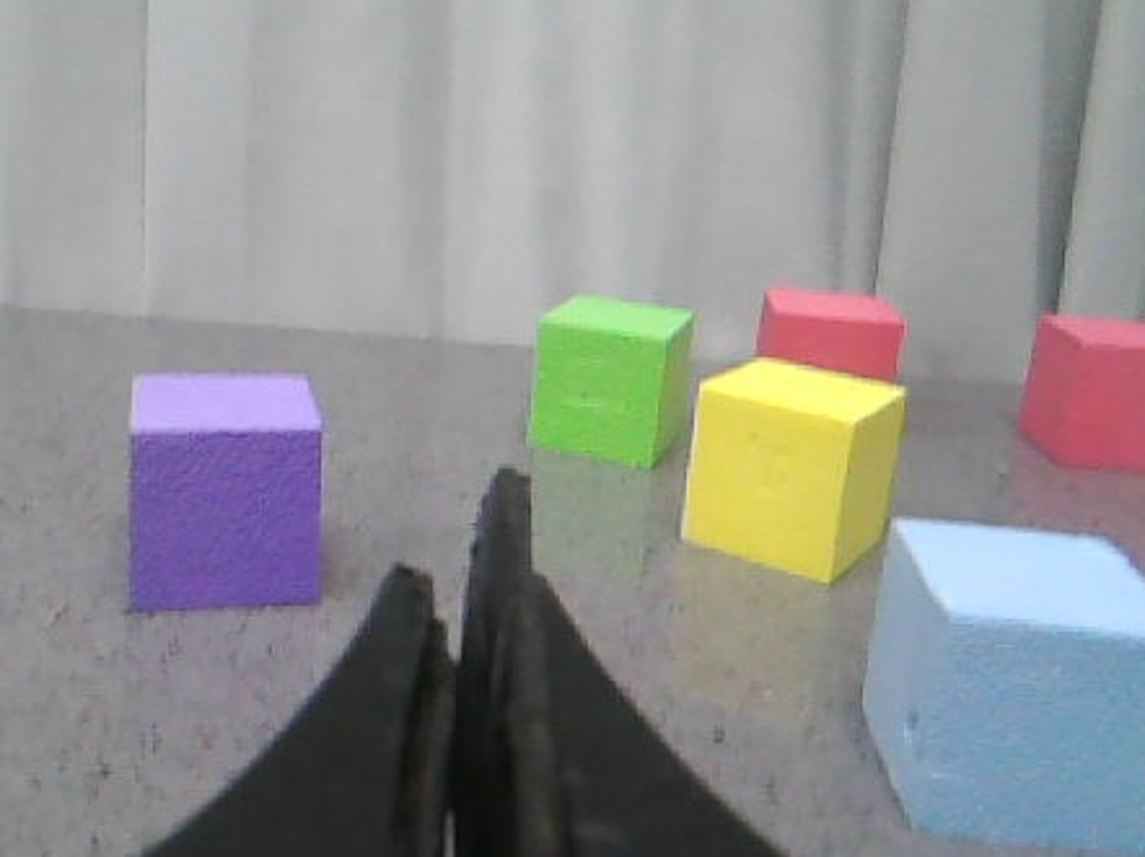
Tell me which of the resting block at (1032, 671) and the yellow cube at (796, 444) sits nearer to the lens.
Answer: resting block
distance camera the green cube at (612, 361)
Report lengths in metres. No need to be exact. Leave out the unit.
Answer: 0.57
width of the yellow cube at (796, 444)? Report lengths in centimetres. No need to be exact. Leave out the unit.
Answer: 8
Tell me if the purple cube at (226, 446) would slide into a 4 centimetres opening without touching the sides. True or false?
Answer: False.
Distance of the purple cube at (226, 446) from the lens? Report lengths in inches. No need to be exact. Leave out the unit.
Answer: 16
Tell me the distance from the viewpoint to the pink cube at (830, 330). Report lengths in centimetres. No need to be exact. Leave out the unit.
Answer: 62
